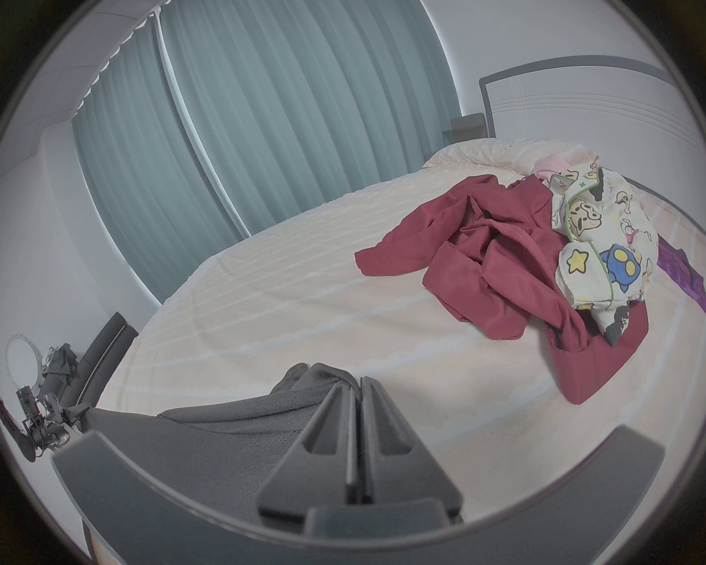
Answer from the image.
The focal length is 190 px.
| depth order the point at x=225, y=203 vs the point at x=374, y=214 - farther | The point at x=225, y=203 |
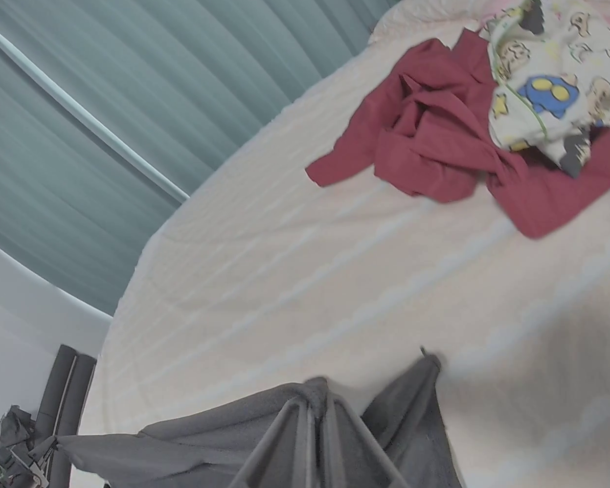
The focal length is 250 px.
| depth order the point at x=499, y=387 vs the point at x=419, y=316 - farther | The point at x=419, y=316 |
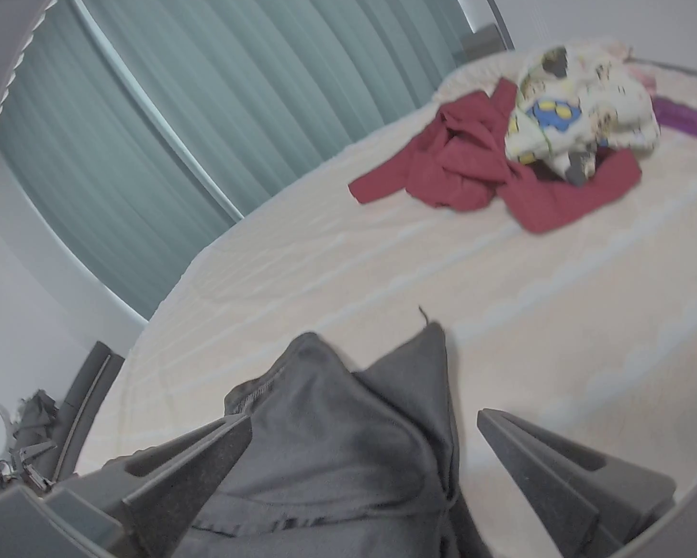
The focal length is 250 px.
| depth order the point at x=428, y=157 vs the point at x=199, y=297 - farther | The point at x=199, y=297 |
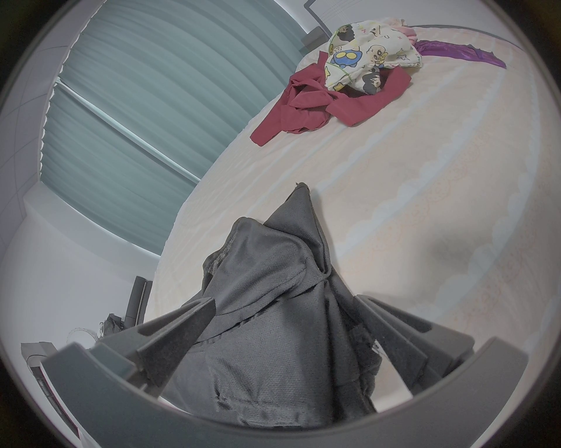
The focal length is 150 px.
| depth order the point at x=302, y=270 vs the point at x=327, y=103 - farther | The point at x=327, y=103 |
